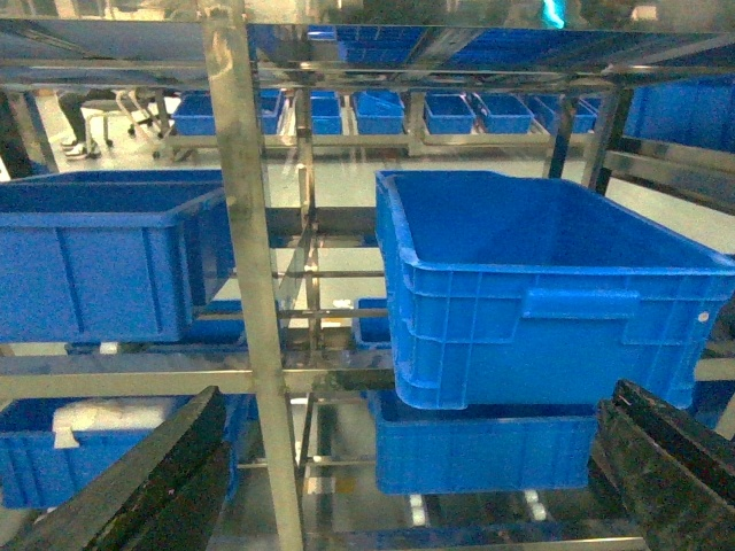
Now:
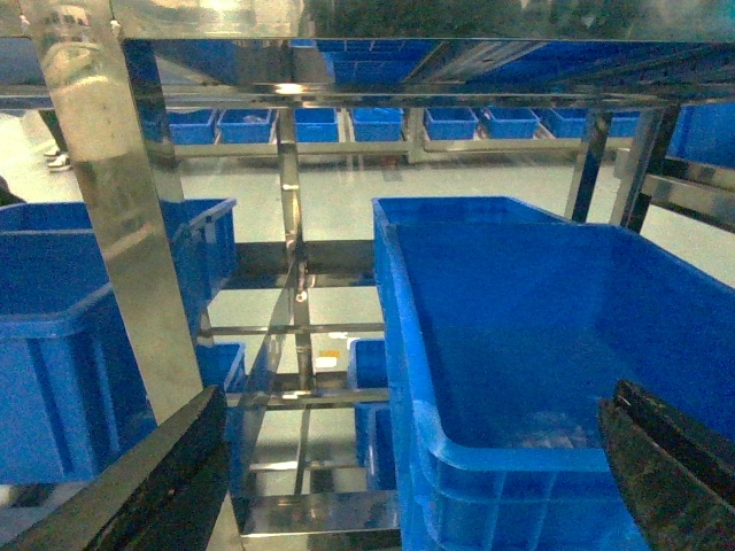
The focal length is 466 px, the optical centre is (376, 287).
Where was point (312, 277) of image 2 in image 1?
[322, 239]
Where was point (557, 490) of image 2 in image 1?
[484, 289]
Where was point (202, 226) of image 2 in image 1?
hidden
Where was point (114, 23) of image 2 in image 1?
[243, 14]
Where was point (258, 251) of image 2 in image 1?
[278, 215]
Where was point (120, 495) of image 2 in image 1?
on the gripper
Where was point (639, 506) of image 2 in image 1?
on the gripper
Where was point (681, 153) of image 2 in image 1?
[637, 134]
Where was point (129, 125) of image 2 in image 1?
[243, 70]
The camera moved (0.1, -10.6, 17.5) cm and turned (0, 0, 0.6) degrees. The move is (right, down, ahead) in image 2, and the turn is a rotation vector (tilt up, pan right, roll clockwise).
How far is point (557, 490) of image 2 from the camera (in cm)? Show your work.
In image 1: (484, 289)
Lens distortion: small
With the camera's turn undone = (484, 289) rotated by (0, 0, -0.6) degrees = (484, 288)
Disparity in y = 288 - 490 = -202 px
Pixels from centre = 288 - 287 = 1 px
Depth = (focal length * move down - pixels from centre * move ahead) / disparity = (466 * (-10.6) - 1 * 17.5) / (-202) = (-4939.6 - 17.5) / (-202) = -4957.1 / (-202) = 24.5 cm
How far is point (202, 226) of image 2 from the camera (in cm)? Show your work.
In image 1: hidden, so can't triangulate
Depth: about 80.0 cm
